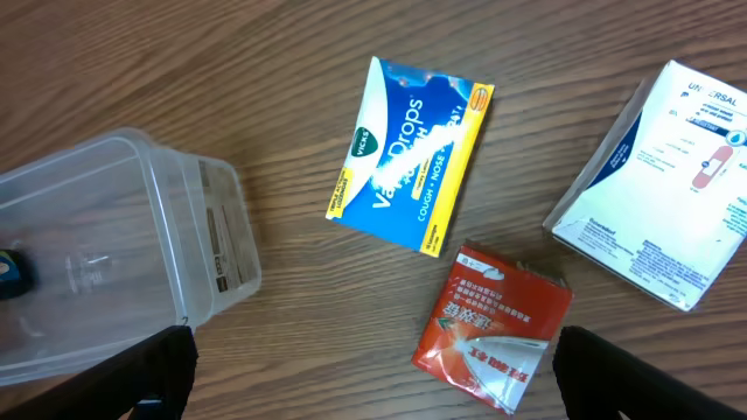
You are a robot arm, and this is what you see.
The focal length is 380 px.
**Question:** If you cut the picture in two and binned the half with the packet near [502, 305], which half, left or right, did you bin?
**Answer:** Right

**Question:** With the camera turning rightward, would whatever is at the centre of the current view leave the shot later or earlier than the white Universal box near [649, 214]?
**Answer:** Earlier

